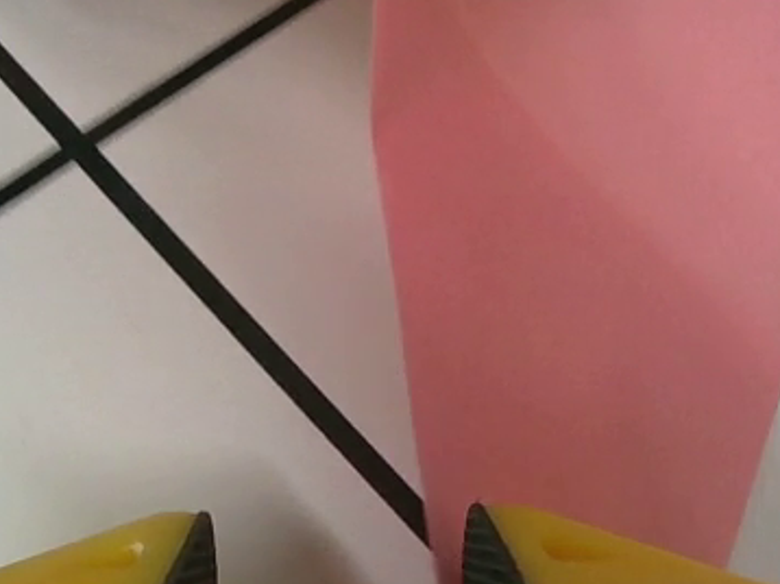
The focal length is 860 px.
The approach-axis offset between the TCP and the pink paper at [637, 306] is 4.9 centimetres.
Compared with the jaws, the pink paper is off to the right.
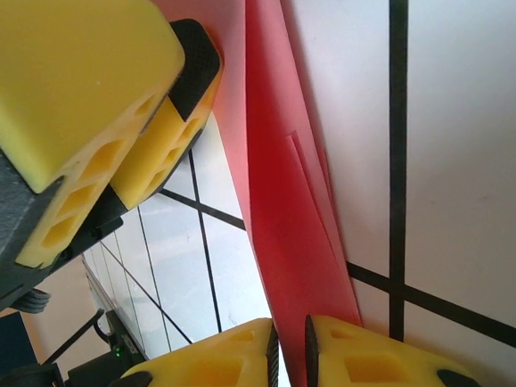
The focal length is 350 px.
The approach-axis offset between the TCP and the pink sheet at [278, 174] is 1.7 centimetres.
